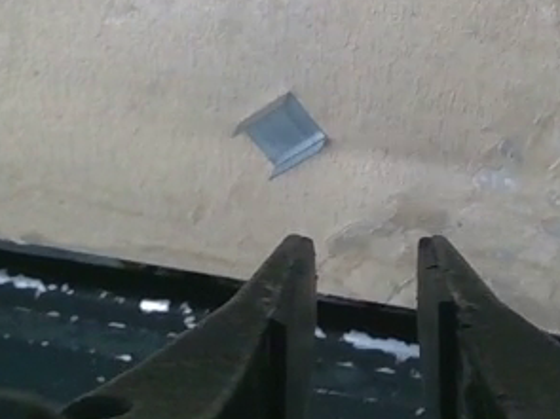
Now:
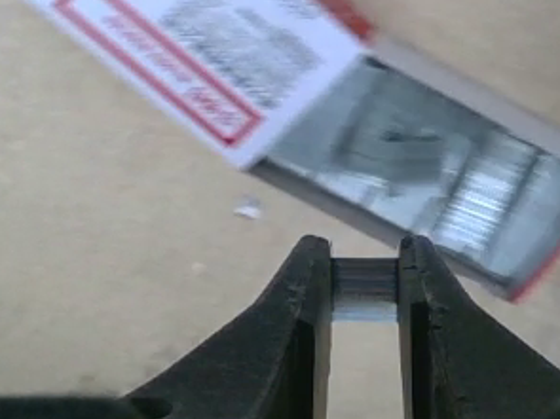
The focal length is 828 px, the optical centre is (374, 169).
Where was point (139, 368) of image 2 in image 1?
[469, 172]
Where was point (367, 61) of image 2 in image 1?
out of view
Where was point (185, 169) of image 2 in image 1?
out of view
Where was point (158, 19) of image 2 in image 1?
out of view
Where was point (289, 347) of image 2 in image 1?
on the gripper
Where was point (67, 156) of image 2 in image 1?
out of view
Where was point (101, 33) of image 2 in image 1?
out of view
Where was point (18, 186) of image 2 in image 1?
out of view
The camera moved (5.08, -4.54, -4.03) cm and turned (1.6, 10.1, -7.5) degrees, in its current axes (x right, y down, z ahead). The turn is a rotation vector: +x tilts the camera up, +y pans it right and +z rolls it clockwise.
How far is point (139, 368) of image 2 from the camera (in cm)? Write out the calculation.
Match in image 1: (469, 172)
Lens distortion: small
With the camera's turn undone = (469, 172) rotated by (-1.6, -10.1, 7.5) degrees = (320, 198)
Parallax in x = 320 - 139 = 181 px
Pixels from centre = 320 - 374 = -54 px
Depth = (focal length * move right - pixels from centre * move ahead) / parallax = (828 * 5.08 - (-54) * (-4.03)) / 181 = (4206.24 - 217.62) / 181 = 3988.62 / 181 = 22.0 cm
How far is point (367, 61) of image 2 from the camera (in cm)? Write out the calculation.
Match in image 1: out of view, so can't triangulate
Estimated depth: about 15.6 cm
